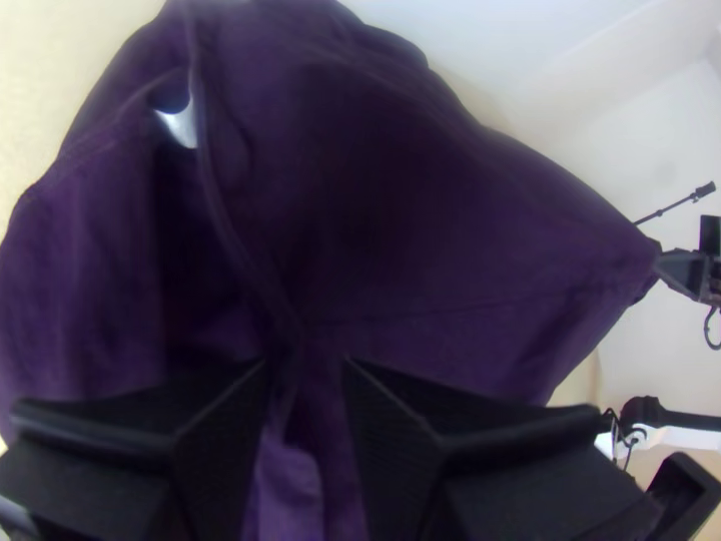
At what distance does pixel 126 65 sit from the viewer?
136mm

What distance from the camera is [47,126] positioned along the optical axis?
0.099 metres

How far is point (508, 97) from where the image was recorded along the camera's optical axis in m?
0.966

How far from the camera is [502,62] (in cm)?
75.6

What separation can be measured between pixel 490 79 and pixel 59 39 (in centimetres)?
99.2

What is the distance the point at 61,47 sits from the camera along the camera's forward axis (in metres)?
0.108

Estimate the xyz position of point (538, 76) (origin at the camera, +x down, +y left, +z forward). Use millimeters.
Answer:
(-611, -597, 877)

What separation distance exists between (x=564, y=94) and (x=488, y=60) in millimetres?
556

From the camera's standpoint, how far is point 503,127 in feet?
2.006

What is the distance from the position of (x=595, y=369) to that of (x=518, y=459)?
747mm

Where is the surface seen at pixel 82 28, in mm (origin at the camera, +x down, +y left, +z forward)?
(-154, 161, 119)

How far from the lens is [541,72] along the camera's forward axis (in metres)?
0.855

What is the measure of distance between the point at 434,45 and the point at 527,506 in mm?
784

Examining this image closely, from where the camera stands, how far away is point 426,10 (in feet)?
1.639

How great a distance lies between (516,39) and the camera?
2.156ft

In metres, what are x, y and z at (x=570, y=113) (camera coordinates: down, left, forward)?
(-0.675, -0.952, 1.202)
